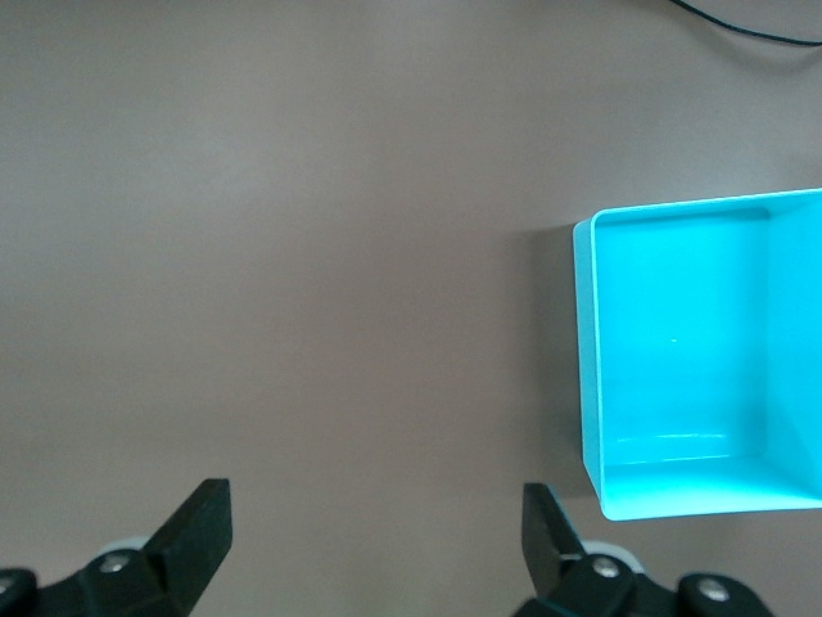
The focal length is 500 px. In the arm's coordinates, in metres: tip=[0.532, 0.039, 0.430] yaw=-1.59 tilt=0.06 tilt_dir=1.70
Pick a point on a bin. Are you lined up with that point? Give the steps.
Bin: at (586, 348)
Where the gripper would land: (422, 315)
Error right in the picture ≈ 0.179 m
Error up in the picture ≈ -0.031 m
Picture right, in the arm's axes = (cos(yaw), sin(yaw)) = (cos(-1.59), sin(-1.59)) = (-0.019, -1.000)
Picture up, in the arm's axes = (-sin(yaw), cos(yaw)) = (1.000, -0.019)
Move = error right × picture right + error up × picture up = 0.179 × (-0.019, -1.000) + (-0.031) × (1.000, -0.019) = (-0.034, -0.178) m
Target = tip + move = (0.532, 0.039) + (-0.034, -0.178) = (0.498, -0.139) m
Length of the move = √((-0.034)² + (-0.178)²) = 0.181 m
Lined up (within 0.02 m)? 0.181 ≥ 0.02, so no
